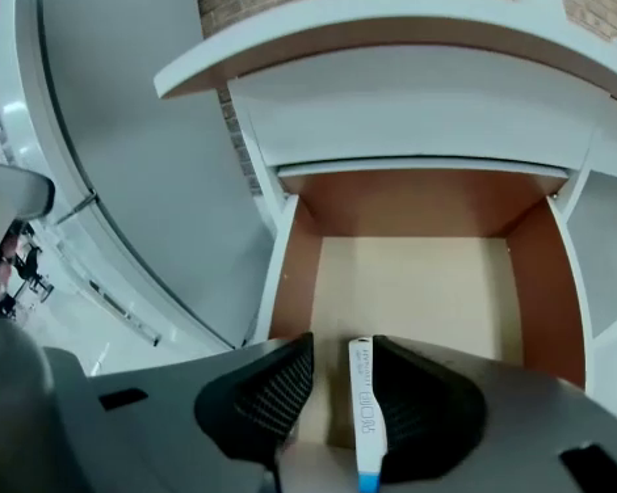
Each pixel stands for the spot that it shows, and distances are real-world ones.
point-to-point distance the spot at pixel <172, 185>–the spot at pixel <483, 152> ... 25.3 inches.
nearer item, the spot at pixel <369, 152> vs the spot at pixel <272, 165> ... The spot at pixel <369, 152>.
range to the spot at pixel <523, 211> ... 5.7 inches.
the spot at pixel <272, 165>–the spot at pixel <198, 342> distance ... 26.3 inches.
